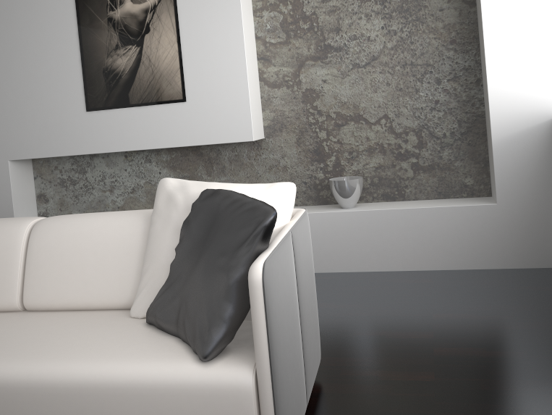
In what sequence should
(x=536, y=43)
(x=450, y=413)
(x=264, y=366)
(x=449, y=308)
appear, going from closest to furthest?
(x=264, y=366) < (x=450, y=413) < (x=449, y=308) < (x=536, y=43)

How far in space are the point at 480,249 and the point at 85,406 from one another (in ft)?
8.88

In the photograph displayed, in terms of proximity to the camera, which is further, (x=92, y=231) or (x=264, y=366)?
(x=92, y=231)

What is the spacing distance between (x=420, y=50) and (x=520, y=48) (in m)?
0.63

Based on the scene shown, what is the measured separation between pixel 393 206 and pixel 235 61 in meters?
1.37

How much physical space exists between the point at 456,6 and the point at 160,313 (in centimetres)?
287

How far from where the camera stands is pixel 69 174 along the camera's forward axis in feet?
15.6

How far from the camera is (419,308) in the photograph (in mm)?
3310

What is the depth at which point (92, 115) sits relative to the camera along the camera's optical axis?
171 inches

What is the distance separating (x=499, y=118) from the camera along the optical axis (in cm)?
374

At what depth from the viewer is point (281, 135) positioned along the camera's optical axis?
4.34 metres

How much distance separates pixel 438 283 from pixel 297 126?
1376 millimetres

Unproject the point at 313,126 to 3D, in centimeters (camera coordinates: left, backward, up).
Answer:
(-25, -428, 55)

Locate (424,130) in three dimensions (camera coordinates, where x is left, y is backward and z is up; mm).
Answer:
(-958, -4123, 501)

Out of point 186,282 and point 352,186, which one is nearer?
point 186,282

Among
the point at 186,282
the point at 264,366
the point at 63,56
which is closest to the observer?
the point at 264,366

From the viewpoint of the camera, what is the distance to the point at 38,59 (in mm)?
4362

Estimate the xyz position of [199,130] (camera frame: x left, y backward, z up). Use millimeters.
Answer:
(508, -4176, 512)

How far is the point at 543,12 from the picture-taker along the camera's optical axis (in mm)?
3589

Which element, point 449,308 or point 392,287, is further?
point 392,287

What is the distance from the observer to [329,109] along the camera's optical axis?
4.24 m

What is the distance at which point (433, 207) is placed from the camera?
3921 mm

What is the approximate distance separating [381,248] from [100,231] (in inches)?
80.8
